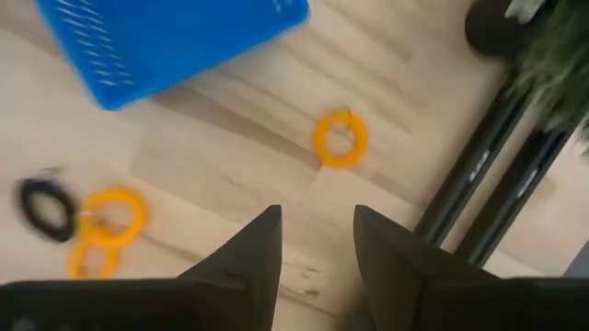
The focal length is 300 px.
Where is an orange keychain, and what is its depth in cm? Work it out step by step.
Location: (342, 118)
Opposite edges: (340, 109), (340, 167)
Size in pixels = 167 - 109 = 58 px
Physical size ≈ 5.4 cm
Depth = focal length × physical size / size in pixels = 300 × 5.4 / 58 = 27.9 cm
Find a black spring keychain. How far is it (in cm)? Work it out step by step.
Location: (31, 187)
Opposite edges: (19, 181), (74, 233)
Size in pixels = √((74 - 19)² + (233 - 181)²) = 76 px
Physical size ≈ 6.1 cm
Depth = focal length × physical size / size in pixels = 300 × 6.1 / 76 = 24.1 cm
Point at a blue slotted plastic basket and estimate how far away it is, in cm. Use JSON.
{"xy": [140, 44], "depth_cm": 23.8}
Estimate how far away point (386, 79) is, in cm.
27.2
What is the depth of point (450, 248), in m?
0.304
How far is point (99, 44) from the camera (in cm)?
21.5
